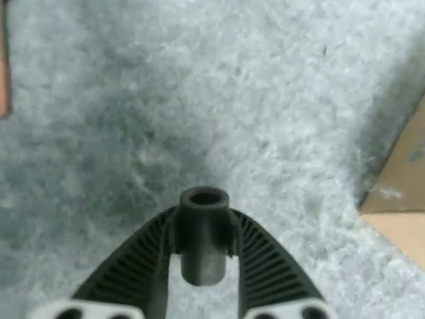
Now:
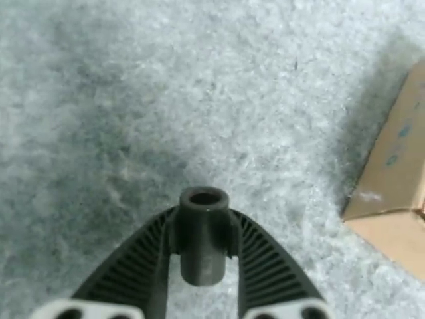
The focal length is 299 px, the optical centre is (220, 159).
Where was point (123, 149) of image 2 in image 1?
[147, 134]
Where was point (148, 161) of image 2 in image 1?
[171, 147]
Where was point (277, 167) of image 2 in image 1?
[298, 157]
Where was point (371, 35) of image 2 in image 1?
[407, 18]
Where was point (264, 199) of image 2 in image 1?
[283, 189]
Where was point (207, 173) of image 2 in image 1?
[228, 162]
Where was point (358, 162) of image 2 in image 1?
[381, 155]
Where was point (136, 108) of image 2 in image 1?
[160, 92]
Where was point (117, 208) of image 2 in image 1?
[141, 192]
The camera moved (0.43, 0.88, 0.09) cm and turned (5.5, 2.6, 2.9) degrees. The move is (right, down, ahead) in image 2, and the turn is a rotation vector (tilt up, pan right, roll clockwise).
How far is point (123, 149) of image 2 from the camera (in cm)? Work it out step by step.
In image 1: (147, 134)
Lens distortion: small
With the camera's turn undone = (147, 134) rotated by (-5.5, -2.6, -2.9) degrees = (132, 167)
Parallax in y = 167 - 149 = 18 px
Pixels from centre = 167 - 159 = 8 px
Depth = (focal length * move down - pixels from centre * move ahead) / parallax = (299 * 0.88 - 8 * 0.09) / 18 = (263.12 - 0.72) / 18 = 262.4 / 18 = 14.6 cm
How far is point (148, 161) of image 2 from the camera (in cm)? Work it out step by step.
In image 1: (171, 147)
Lens distortion: small
With the camera's turn undone = (171, 147) rotated by (-5.5, -2.6, -2.9) degrees = (157, 179)
Parallax in y = 179 - 161 = 18 px
Pixels from centre = 179 - 159 = 20 px
Depth = (focal length * move down - pixels from centre * move ahead) / parallax = (299 * 0.88 - 20 * 0.09) / 18 = (263.12 - 1.8) / 18 = 261.32 / 18 = 14.5 cm
